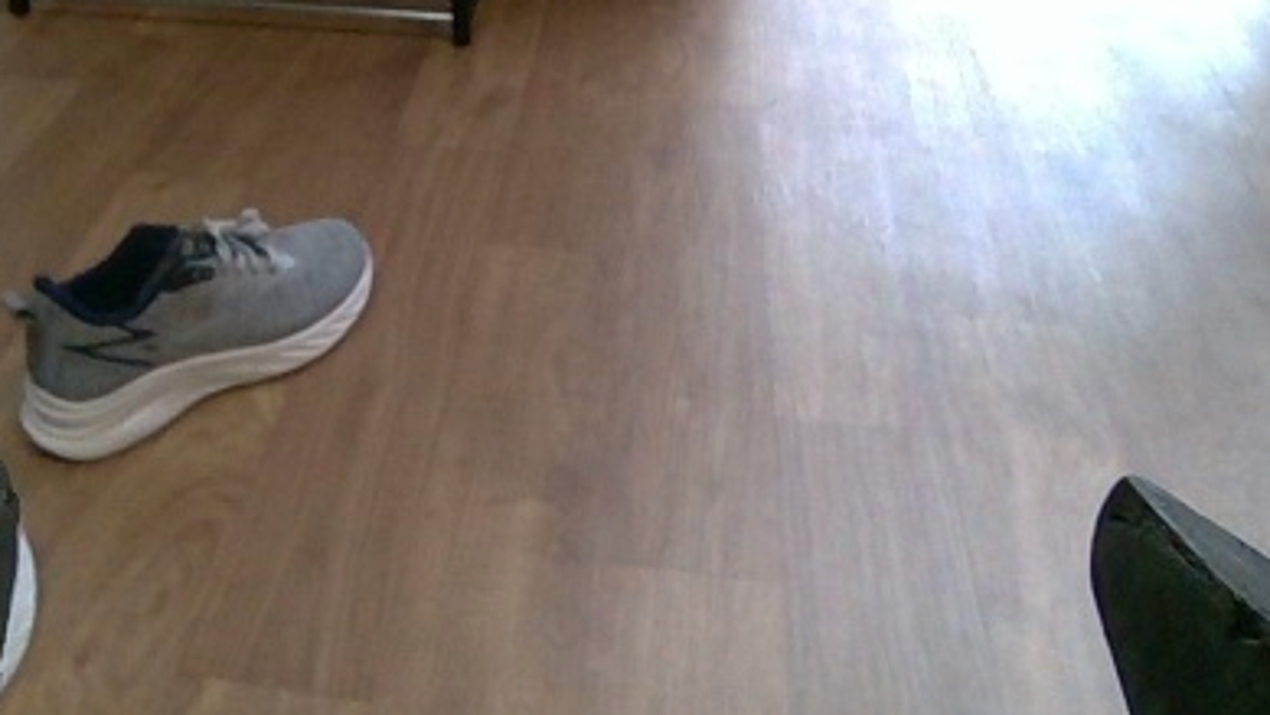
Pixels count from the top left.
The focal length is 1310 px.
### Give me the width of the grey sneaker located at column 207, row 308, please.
I'd put it at 11.6 cm.

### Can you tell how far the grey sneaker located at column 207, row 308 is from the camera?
About 83.3 cm from the camera.

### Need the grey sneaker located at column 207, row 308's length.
Roughly 24.5 cm.

